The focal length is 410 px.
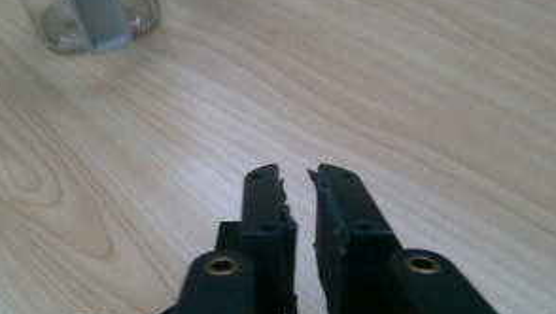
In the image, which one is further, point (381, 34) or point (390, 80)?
point (381, 34)

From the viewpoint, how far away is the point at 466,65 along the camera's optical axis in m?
0.23

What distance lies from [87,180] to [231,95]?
8.1 centimetres

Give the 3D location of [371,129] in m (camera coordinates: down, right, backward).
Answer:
(-0.013, 0.045, -0.200)

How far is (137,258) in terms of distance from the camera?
0.15 m

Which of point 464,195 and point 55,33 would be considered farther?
point 55,33

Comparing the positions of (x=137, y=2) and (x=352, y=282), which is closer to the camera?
(x=352, y=282)

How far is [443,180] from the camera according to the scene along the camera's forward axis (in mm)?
182

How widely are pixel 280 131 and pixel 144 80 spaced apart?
8.1 cm

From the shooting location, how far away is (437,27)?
256mm

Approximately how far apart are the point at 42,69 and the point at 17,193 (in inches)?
3.36

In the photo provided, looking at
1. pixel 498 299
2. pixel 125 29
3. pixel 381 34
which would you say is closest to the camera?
pixel 498 299

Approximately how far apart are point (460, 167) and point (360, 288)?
0.13 meters

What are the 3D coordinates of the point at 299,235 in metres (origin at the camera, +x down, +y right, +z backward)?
(0.031, 0.008, -0.162)

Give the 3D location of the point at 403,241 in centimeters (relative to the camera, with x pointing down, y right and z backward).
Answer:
(3.3, 4.9, -16.2)

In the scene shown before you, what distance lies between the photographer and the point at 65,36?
22.8cm

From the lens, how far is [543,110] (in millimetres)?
212

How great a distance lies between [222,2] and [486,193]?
19.4 cm

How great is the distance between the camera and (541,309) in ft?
0.48

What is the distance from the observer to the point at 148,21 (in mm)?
245

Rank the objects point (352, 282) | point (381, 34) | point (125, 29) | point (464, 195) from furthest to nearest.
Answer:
1. point (381, 34)
2. point (125, 29)
3. point (464, 195)
4. point (352, 282)

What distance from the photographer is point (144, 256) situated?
15.5cm

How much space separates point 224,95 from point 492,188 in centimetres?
13.3
